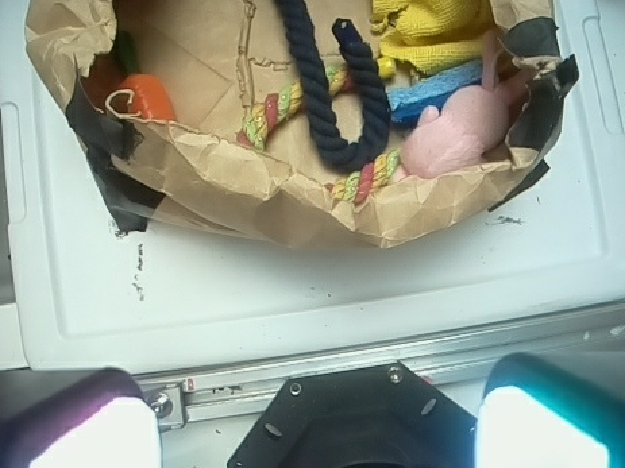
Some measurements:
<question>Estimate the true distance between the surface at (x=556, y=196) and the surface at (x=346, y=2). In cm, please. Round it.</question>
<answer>~20 cm.</answer>
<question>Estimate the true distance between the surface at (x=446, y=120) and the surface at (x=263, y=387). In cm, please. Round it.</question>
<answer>~20 cm.</answer>
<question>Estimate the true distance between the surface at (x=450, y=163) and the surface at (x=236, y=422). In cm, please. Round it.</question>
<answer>~21 cm.</answer>
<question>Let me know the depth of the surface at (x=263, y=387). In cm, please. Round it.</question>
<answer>~29 cm.</answer>
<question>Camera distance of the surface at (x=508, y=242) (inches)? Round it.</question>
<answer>~12 in.</answer>
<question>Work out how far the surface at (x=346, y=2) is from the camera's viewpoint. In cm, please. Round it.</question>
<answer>~31 cm.</answer>
